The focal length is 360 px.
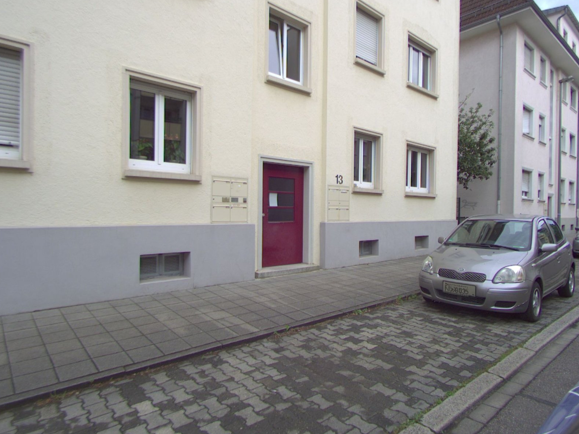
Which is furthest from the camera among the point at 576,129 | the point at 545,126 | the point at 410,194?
the point at 576,129

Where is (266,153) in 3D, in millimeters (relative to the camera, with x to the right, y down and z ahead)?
(-460, -1243, 7325)

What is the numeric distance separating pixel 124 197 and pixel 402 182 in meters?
7.54

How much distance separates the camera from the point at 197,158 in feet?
20.3

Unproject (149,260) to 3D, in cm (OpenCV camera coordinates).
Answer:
(-225, 68, 583)

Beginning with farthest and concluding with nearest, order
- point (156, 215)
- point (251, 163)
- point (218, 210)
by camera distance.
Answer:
point (251, 163), point (218, 210), point (156, 215)

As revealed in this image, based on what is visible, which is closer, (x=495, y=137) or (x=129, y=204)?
(x=129, y=204)

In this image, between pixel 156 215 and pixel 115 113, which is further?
pixel 156 215

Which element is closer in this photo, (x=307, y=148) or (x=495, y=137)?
(x=307, y=148)

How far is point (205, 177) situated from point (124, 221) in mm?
1509

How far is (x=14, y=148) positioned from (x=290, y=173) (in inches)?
192

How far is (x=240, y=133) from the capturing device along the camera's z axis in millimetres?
6763

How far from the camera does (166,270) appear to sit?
19.7ft

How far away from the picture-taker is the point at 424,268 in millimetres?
6147

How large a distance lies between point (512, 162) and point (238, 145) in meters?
15.4

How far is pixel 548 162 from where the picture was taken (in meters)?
20.1

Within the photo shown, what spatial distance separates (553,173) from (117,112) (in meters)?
24.6

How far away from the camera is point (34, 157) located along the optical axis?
4689 millimetres

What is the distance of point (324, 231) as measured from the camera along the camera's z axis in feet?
27.0

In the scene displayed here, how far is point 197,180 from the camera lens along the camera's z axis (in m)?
6.16

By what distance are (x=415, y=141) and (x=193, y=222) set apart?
7421 millimetres

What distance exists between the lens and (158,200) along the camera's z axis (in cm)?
577

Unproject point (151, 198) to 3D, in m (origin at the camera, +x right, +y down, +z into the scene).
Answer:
(-2.16, -0.28, 5.69)
